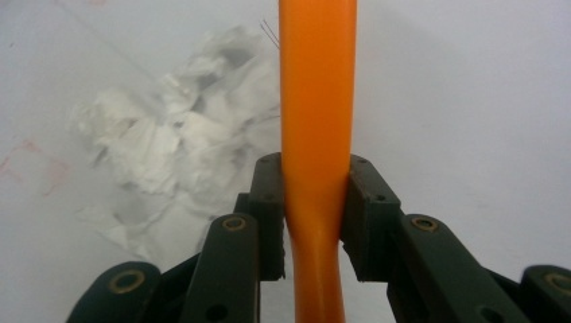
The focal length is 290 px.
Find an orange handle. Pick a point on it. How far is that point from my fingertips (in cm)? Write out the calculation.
Where the fingertips would meet: at (307, 183), depth ≈ 11.2 cm
Orange handle: at (315, 20), depth ≈ 7.9 cm
Ahead = object depth - fingertip depth = 7.9 - 11.2 = -3.3 cm
Right of the fingertips ≈ 0.0 cm
Down from the fingertips ≈ -4.7 cm
Straight-line distance = √(ahead² + right² + down²) = √((-3.3)² + 0.0² + (-4.7)²) = 5.7 cm
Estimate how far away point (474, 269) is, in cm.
5.6
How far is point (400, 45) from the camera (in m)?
0.219
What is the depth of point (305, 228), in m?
0.092
